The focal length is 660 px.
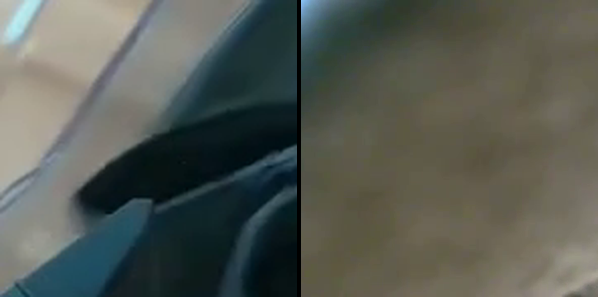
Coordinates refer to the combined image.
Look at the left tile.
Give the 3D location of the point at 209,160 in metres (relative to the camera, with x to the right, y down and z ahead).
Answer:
(0.025, 0.005, 0.266)

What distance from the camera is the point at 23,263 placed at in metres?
0.339

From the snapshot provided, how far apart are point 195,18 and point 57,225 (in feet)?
0.424

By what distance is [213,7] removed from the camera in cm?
35.1

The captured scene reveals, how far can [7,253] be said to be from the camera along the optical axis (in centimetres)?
34.3

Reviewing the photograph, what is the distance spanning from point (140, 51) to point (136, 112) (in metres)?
0.034

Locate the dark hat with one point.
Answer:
(293,198)

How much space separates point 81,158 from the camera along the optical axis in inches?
13.68

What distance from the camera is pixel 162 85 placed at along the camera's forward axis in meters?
0.345

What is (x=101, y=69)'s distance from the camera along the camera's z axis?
1.178ft

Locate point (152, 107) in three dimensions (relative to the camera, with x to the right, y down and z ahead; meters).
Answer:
(0.003, -0.021, 0.344)

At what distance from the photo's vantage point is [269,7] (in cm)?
30.4

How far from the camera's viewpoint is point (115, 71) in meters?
0.356
